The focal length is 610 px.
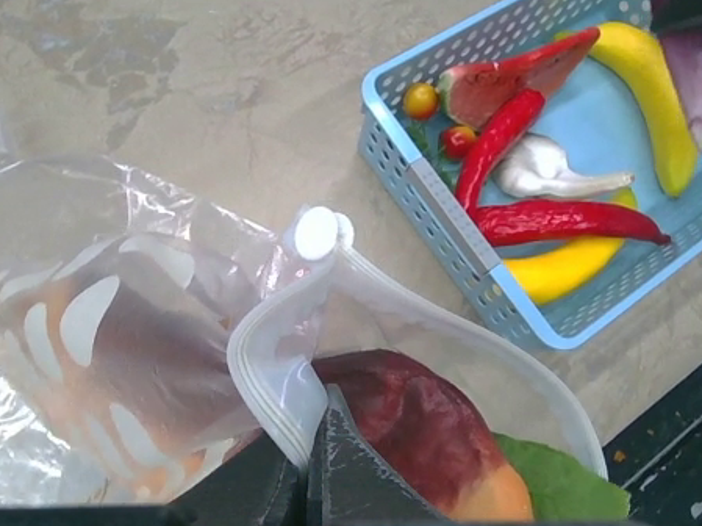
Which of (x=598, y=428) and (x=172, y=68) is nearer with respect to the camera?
(x=598, y=428)

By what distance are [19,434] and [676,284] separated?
47.6 centimetres

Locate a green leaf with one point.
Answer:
(562, 487)

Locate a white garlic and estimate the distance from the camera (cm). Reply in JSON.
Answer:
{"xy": [540, 165], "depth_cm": 45.7}

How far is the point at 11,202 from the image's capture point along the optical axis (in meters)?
0.406

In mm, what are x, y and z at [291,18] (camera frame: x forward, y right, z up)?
(491, -47, 193)

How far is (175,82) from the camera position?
45.6 centimetres

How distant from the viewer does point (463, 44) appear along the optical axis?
0.426m

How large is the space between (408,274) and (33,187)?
26.5cm

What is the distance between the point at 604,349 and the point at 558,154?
150 mm

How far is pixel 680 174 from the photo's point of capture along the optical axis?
0.471 metres

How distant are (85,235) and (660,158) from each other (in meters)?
0.434

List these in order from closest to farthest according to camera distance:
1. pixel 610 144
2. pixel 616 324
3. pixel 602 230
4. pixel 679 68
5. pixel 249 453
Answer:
pixel 249 453, pixel 679 68, pixel 602 230, pixel 616 324, pixel 610 144

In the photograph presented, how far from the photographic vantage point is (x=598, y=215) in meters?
0.418

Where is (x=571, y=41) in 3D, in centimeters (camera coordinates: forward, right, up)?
(44.9, 16.0, 16.0)

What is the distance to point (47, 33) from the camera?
17.77 inches

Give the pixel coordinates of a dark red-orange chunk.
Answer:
[416,418]

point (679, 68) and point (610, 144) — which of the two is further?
point (610, 144)

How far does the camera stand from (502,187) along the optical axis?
1.494 feet

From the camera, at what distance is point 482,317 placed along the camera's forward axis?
42.4 centimetres
